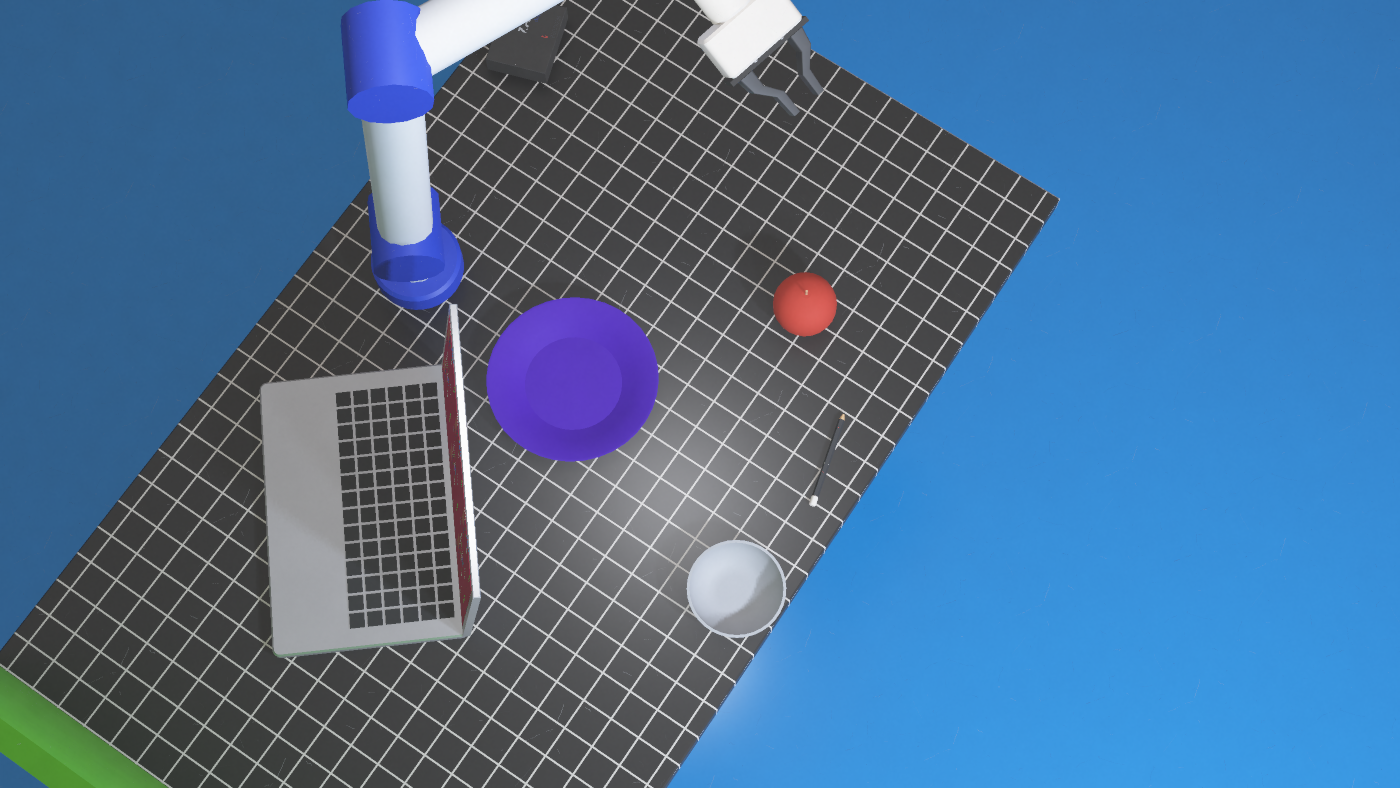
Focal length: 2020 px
Prompt: the bowl located at (736, 588), width
I need it in metres. Digits only.
Response: 0.10

Prompt: Would the plate located at (572, 379) go between two walls 0.081 meters apart?
Response: No.

Prompt: Find the depth of the box. I need it in metres. Digits only.
Response: 2.32

Prompt: Camera distance of the pencil (metres)? Digits only.
Response: 2.20

